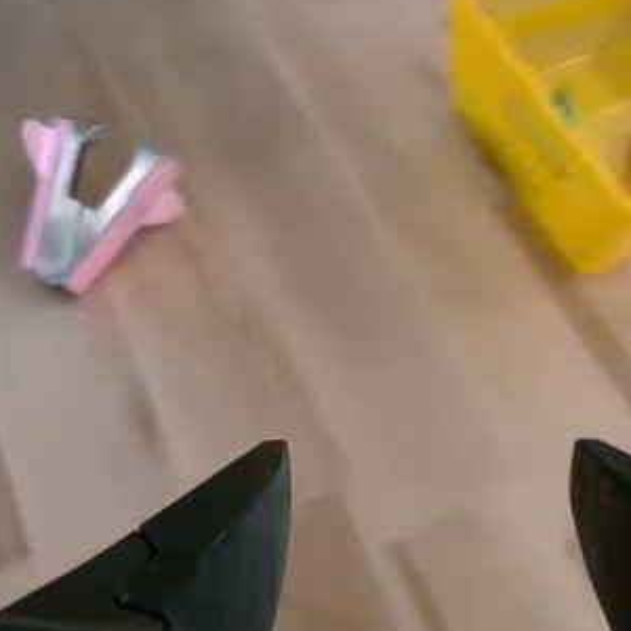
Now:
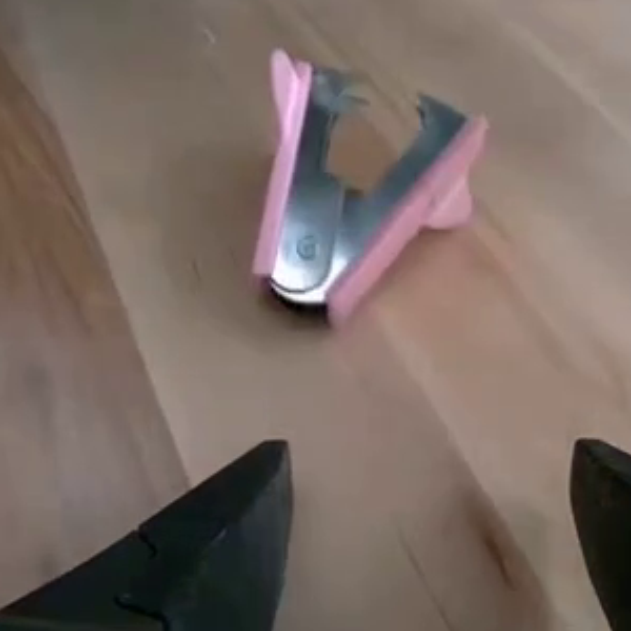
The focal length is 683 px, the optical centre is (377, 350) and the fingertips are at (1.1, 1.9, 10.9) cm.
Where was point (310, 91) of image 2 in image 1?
[61, 138]
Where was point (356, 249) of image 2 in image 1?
[87, 247]
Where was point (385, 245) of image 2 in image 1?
[109, 242]
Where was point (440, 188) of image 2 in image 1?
[149, 201]
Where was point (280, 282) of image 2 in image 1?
[39, 271]
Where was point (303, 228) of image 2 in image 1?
[52, 235]
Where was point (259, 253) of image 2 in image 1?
[25, 253]
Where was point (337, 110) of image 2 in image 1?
[82, 149]
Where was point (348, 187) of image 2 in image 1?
[82, 206]
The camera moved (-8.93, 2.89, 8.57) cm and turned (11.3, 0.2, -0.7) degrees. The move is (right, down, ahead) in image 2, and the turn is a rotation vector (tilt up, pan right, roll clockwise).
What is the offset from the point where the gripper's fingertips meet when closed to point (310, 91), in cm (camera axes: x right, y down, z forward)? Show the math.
Same point in image 1: (61, 138)
Lens distortion: small
Without the rotation = (61, 138) rotated by (-11.3, -0.2, 0.7) degrees = (73, 275)
Disparity in x = 73 - 310 = -237 px
Pixels from centre = 73 - 377 = -304 px
Depth = (focal length * move right - pixels from centre * move ahead) / disparity = (683 * (-8.93) - (-304) * 8.57) / (-237) = (-6099.19 - (-2605.28)) / (-237) = -3493.91 / (-237) = 14.7 cm
Right of the camera = (x - centre x) * depth / focal length = (310 - 377) * 14.7 / 683 = -1.4 cm
Down from the camera = (y - centre y) * depth / focal length = (91 - 350) * 14.7 / 683 = -5.6 cm
From the fingertips = (right, down, depth) - fingertips = (-1.4, -5.6, 14.7) - (1.1, 1.9, 10.9) = (-2.5, -7.5, 3.8) cm
Between the fingers? no
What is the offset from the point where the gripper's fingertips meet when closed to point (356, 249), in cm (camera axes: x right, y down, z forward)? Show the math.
Same point in image 1: (87, 247)
Lens distortion: small
Without the rotation = (87, 247) rotated by (-11.3, -0.2, 0.7) degrees = (88, 379)
Disparity in x = 88 - 356 = -268 px
Pixels from centre = 88 - 377 = -289 px
Depth = (focal length * move right - pixels from centre * move ahead) / disparity = (683 * (-8.93) - (-289) * 8.57) / (-268) = (-6099.19 - (-2476.73)) / (-268) = -3622.46 / (-268) = 13.5 cm
Right of the camera = (x - centre x) * depth / focal length = (356 - 377) * 13.5 / 683 = -0.4 cm
Down from the camera = (y - centre y) * depth / focal length = (249 - 350) * 13.5 / 683 = -2.0 cm
From the fingertips = (right, down, depth) - fingertips = (-0.4, -2.0, 13.5) - (1.1, 1.9, 10.9) = (-1.5, -3.9, 2.6) cm
Between the fingers? no
